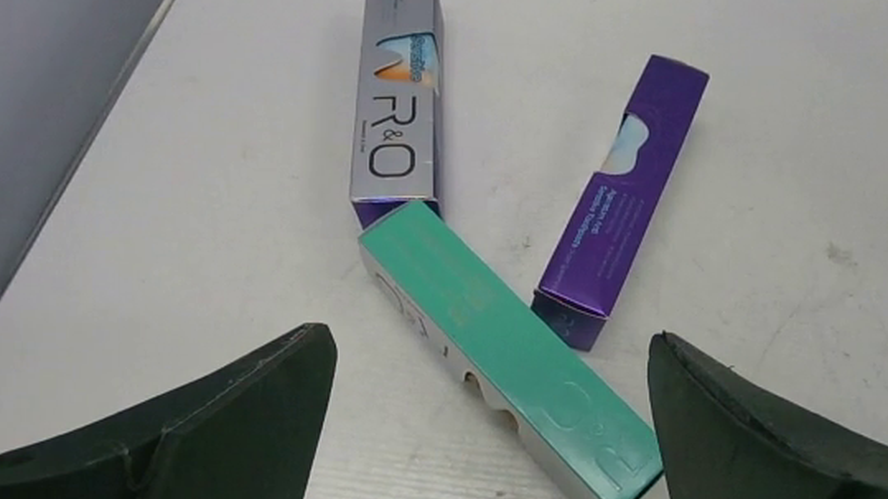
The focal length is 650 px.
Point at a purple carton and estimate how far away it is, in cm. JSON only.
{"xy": [626, 200], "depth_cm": 35.1}
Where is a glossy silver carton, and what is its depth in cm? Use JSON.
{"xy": [396, 91], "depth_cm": 39.1}
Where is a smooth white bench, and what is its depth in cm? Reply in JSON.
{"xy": [844, 200], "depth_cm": 41.8}
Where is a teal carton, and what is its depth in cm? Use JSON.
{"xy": [465, 300], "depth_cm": 31.8}
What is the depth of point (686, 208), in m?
0.409
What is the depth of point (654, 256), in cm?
39.1
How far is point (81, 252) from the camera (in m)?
0.375
